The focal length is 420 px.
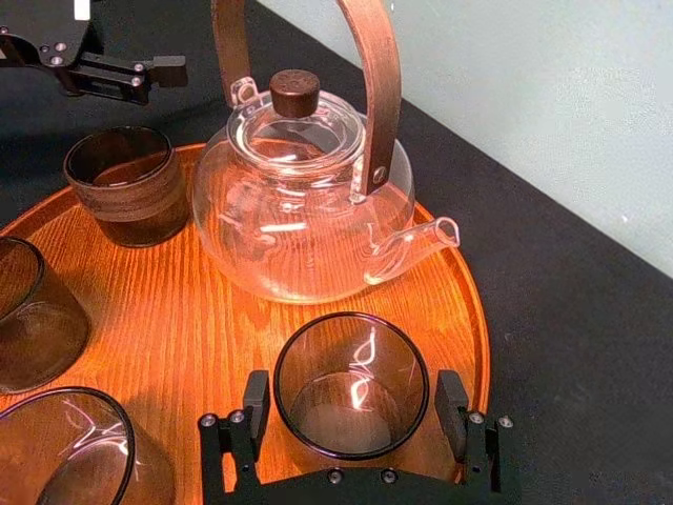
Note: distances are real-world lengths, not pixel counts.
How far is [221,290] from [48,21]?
190mm

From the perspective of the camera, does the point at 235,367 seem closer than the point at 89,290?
Yes

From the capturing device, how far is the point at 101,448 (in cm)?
20.7

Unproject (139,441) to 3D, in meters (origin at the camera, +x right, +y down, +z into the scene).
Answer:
(-0.078, 0.072, 0.161)

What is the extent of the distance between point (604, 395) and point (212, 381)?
22.5 cm

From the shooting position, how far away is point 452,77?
15.74 inches

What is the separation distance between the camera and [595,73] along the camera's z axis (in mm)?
291

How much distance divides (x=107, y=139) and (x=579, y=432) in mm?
356

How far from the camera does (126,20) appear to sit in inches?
23.39

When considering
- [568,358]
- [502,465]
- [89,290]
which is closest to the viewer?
[502,465]

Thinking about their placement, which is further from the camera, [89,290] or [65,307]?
[89,290]

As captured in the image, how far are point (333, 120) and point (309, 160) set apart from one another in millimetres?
33

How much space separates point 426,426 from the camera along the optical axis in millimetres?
214

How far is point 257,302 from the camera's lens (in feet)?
0.888

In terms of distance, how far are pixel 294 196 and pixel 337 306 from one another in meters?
0.083

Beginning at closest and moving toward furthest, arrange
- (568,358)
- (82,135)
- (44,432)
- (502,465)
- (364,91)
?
(502,465) < (44,432) < (568,358) < (82,135) < (364,91)

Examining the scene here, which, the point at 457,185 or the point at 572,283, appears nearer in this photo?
the point at 572,283

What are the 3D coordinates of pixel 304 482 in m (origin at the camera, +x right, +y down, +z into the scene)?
(-0.010, 0.066, 0.121)

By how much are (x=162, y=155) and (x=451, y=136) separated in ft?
0.886

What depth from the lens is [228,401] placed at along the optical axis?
8.95 inches

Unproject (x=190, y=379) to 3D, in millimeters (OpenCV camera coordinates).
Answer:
(-85, 69, 235)

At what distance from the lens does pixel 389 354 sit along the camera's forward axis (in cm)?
19.8

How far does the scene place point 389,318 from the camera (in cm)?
26.4
